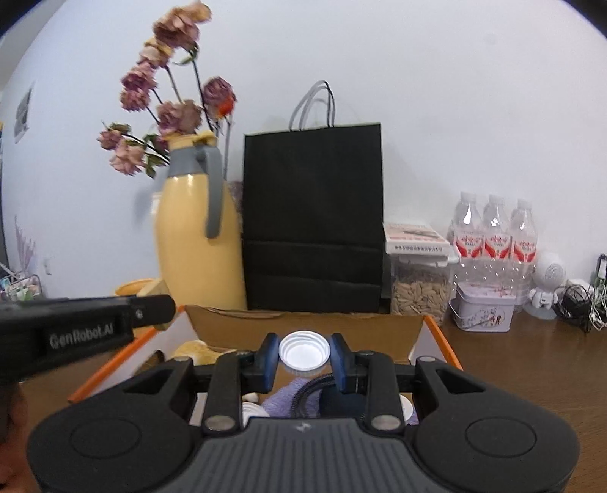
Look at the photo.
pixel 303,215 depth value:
47.2cm.
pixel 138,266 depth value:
78.3cm.
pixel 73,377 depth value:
28.4cm.
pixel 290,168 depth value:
45.8cm.
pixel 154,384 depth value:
7.7cm.
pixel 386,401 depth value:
6.6cm.
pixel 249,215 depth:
50.1cm.
